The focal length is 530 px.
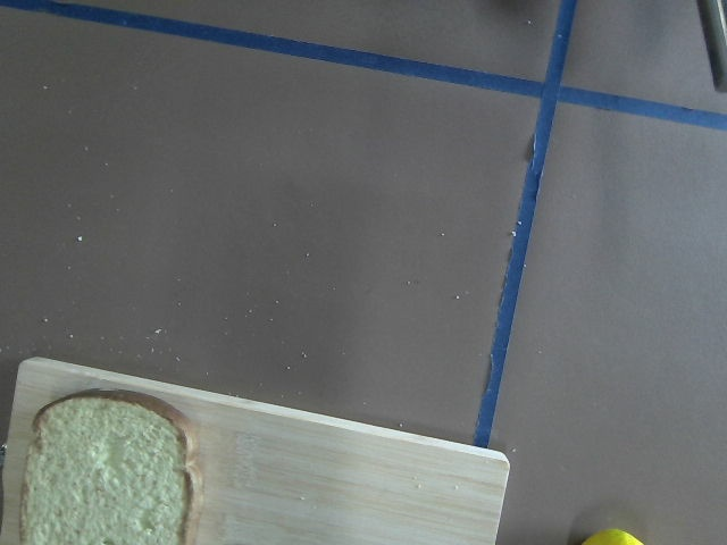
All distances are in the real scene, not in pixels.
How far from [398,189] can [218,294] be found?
5.65 inches

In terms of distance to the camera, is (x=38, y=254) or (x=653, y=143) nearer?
(x=653, y=143)

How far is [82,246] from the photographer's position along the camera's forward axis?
0.367 metres

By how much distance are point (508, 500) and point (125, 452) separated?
25.6cm

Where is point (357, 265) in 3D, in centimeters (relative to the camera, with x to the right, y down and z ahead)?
(-0.5, -0.4, 35.8)

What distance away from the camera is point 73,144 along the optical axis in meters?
0.365

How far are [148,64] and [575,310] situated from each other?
0.336 meters

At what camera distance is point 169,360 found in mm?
368

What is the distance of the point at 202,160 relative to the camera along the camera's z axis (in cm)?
36.1

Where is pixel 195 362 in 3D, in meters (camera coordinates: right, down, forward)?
(-0.118, 0.064, 0.367)

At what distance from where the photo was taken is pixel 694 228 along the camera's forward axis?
0.347 m

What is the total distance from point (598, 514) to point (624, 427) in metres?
0.062

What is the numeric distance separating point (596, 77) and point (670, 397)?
0.219 meters

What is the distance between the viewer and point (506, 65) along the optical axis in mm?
349

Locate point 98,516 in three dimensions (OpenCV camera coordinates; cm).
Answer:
(-17.5, 16.1, 34.3)

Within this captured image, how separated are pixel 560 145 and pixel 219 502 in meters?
0.330

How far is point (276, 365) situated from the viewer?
36.3 cm

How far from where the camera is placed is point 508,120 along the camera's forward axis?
350mm

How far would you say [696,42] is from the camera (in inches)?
13.49
